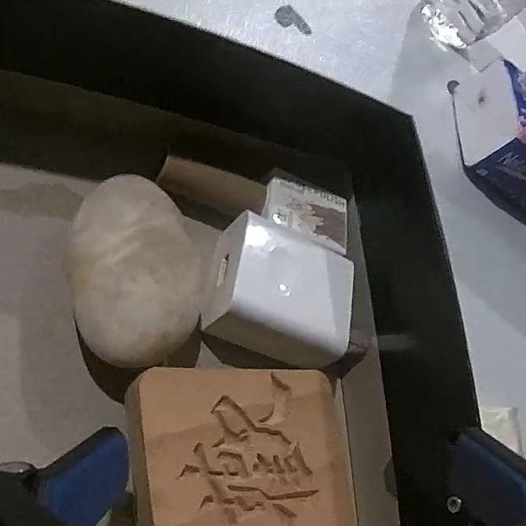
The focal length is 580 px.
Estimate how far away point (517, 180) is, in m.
0.367
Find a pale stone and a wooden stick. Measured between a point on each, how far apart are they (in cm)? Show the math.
Pale stone: pixel (131, 280), depth ≈ 17.4 cm
Wooden stick: pixel (201, 183), depth ≈ 22.0 cm
Gap across the image ≈ 4.2 cm
Depth gap = 22.0 − 17.4 = 4.6 cm
Total distance = √(gap across the image² + depth gap²) = √(4.2² + 4.6²) = 6.2 cm
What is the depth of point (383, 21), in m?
0.397
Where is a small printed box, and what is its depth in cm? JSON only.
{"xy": [309, 210], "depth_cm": 24.0}
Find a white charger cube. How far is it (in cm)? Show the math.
Position in the image: (282, 299)
Opposite edges: (260, 354), (304, 237)
Size in pixels = √((304 − 260)² + (354 − 237)²) = 125 px
True size ≈ 4.8 cm
Depth = focal length × true size ÷ size in pixels = 580 × 4.8 ÷ 125 = 22.3 cm
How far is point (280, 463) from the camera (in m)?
0.189
